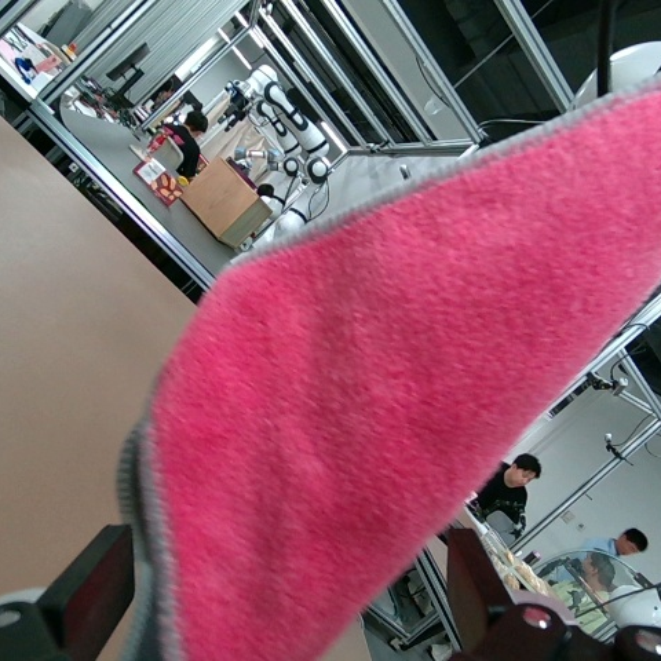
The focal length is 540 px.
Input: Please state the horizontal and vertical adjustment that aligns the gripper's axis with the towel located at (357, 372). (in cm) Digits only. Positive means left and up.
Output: -2, 5
